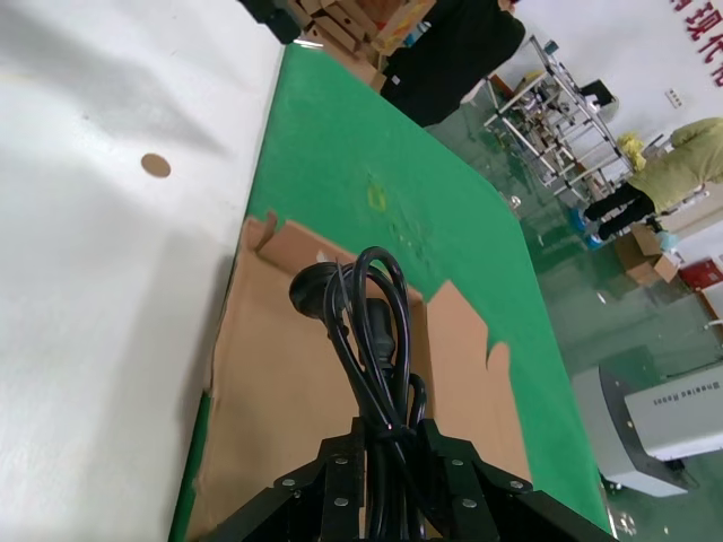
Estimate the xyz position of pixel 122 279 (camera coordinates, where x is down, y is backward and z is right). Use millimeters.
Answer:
(4, -327, -180)

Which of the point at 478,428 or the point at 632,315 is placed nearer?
the point at 478,428

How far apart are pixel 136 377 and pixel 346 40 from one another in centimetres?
156.8

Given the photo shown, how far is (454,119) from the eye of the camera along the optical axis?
12.683 feet

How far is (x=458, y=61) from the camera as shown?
2128 mm

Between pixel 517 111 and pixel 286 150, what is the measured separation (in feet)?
16.05

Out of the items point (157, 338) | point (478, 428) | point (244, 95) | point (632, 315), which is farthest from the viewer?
point (632, 315)

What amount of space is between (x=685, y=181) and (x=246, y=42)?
14.665 feet

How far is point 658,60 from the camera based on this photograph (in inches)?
180.37

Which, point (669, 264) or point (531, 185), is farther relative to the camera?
point (669, 264)

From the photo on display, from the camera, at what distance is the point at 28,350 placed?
0.873 ft

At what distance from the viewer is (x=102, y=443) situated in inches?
10.51

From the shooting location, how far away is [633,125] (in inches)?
198.51

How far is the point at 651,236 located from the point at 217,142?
18.304ft

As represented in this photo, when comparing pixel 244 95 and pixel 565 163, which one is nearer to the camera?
pixel 244 95

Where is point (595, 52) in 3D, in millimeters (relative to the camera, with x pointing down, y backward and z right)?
(-2315, -4578, 2426)

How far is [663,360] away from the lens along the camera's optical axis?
161.40 inches

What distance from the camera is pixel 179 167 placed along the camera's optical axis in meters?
0.42

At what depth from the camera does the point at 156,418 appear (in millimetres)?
294

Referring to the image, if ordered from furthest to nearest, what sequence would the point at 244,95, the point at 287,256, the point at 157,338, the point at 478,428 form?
the point at 244,95
the point at 478,428
the point at 287,256
the point at 157,338

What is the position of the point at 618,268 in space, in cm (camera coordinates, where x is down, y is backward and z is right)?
(-6.1, -486.7, 281.9)

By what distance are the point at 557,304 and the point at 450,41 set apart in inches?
80.18

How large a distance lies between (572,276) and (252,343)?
3876 millimetres
